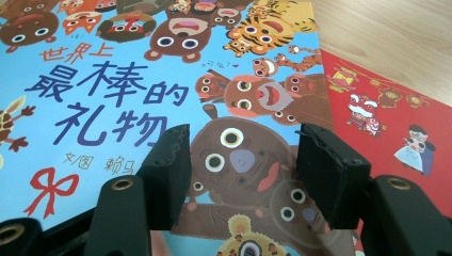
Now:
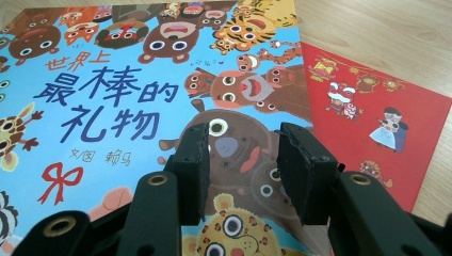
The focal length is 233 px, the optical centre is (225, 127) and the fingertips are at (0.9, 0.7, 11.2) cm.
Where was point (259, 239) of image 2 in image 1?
out of view
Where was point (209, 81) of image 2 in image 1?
[222, 85]
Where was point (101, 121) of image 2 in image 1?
[101, 122]
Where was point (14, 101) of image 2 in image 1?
[3, 94]
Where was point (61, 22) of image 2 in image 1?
[59, 9]
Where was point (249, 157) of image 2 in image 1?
[268, 174]
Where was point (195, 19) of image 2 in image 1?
[207, 16]
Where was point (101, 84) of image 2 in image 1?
[102, 81]
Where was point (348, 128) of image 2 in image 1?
[371, 145]
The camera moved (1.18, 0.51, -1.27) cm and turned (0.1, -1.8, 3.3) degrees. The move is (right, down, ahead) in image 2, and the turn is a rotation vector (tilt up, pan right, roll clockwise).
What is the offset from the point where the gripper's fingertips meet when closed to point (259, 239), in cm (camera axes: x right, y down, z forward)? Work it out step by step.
Same point in image 1: out of view, so can't triangulate
Depth ~ 9.8 cm
Right of the camera = (x - centre x) * depth / focal length = (259 - 225) * 9.8 / 233 = 1.4 cm
Down from the camera = (y - centre y) * depth / focal length = (239 - 127) * 9.8 / 233 = 4.7 cm
Offset = (right, down, depth) - fingertips = (1.4, 4.7, 9.8) - (0.9, 0.7, 11.2) = (0.5, 4.0, -1.4) cm
Between the fingers? no
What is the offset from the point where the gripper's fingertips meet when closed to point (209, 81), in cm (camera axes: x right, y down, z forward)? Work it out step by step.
Same point in image 1: (222, 85)
Lens distortion: small
With the camera's turn undone = (222, 85) rotated by (-0.1, 1.8, -3.3) degrees = (227, 85)
Parallax in x = 227 - 209 = 18 px
Pixels from centre = 227 - 225 = 2 px
Depth = (focal length * move right - pixels from centre * move ahead) / parallax = (233 * 1.18 - 2 * (-1.27)) / 18 = (274.94 - (-2.54)) / 18 = 277.48 / 18 = 15.4 cm
Right of the camera = (x - centre x) * depth / focal length = (209 - 225) * 15.4 / 233 = -1.1 cm
Down from the camera = (y - centre y) * depth / focal length = (81 - 127) * 15.4 / 233 = -3.0 cm
Offset = (right, down, depth) - fingertips = (-1.1, -3.0, 15.4) - (0.9, 0.7, 11.2) = (-2.0, -3.7, 4.2) cm
Between the fingers? no
